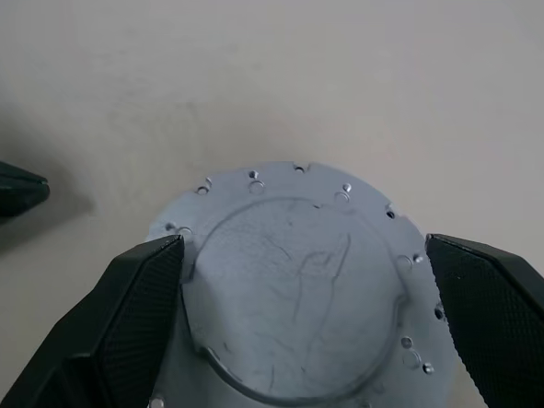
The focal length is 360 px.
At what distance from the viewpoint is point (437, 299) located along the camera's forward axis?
9.8 centimetres

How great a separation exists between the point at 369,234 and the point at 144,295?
0.063 m

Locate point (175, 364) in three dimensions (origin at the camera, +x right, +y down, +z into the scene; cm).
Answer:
(-2.3, 3.7, 8.3)

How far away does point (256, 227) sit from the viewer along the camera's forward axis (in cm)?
10.2

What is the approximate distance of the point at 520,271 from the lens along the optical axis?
7.2cm

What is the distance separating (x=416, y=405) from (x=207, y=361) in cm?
4.9

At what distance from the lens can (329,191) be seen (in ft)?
0.361

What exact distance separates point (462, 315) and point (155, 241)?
0.250 feet

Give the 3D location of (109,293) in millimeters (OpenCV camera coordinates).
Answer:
(-30, 16, 65)

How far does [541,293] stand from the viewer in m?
0.066

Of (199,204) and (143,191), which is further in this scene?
(143,191)

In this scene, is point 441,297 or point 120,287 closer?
point 120,287

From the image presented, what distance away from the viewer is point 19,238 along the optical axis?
148 millimetres

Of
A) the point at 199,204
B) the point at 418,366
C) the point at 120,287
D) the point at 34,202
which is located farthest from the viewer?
the point at 34,202

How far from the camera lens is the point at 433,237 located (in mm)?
98

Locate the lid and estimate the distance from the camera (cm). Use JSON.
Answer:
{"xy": [295, 297], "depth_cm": 9.3}

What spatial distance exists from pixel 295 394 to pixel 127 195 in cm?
11.8

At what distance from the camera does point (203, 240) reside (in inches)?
3.97
